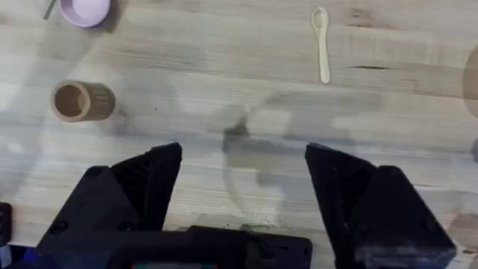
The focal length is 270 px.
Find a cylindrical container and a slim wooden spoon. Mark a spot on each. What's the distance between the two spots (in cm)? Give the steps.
Cylindrical container: pixel (73, 92), depth ≈ 39.7 cm
Slim wooden spoon: pixel (319, 19), depth ≈ 40.8 cm
Gap in the image plane ≈ 37.7 cm
Depth gap = 40.8 − 39.7 = 1.1 cm
Distance = √(gap in the image plane² + depth gap²) = √(37.7² + 1.1²) = 37.7 cm
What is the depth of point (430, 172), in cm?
42.5
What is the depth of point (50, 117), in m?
0.437
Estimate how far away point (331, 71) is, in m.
0.415
